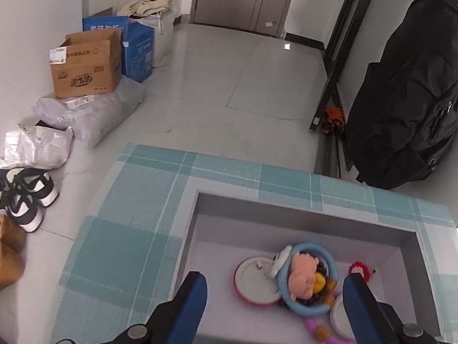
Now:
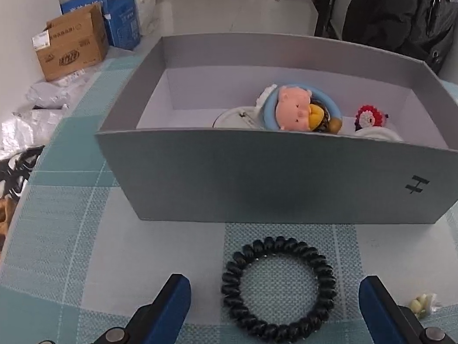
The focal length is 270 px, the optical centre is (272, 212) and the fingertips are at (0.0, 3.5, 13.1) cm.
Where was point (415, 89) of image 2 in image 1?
[402, 247]
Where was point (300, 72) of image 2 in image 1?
[310, 234]
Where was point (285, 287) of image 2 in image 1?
out of view
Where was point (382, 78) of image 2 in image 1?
[376, 240]
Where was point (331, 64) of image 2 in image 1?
[338, 228]
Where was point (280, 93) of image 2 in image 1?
[293, 260]
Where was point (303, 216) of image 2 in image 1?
out of view
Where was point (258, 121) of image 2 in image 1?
[273, 282]
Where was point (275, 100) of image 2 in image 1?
[288, 266]
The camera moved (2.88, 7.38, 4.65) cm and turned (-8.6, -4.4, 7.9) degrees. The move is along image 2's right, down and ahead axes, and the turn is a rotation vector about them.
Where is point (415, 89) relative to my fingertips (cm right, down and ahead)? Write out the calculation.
In image 1: (402, 247)
Lens distortion: too large to triangulate
Depth by eye ≈ 16.1 cm
Right of the camera ≈ 10.4 cm
Down from the camera ≈ -8.9 cm
Offset = (right, down, depth) − fingertips = (10.4, -8.9, 16.1) − (0.0, 3.5, 13.1) = (10.4, -12.4, 3.0) cm
Between the fingers? no
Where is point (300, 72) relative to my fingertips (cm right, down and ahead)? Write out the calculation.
In image 1: (310, 234)
Lens distortion: too large to triangulate
Depth by eye ≈ 16.2 cm
Right of the camera ≈ 1.8 cm
Down from the camera ≈ -9.3 cm
Offset = (right, down, depth) − fingertips = (1.8, -9.3, 16.2) − (0.0, 3.5, 13.1) = (1.8, -12.8, 3.1) cm
Between the fingers? no
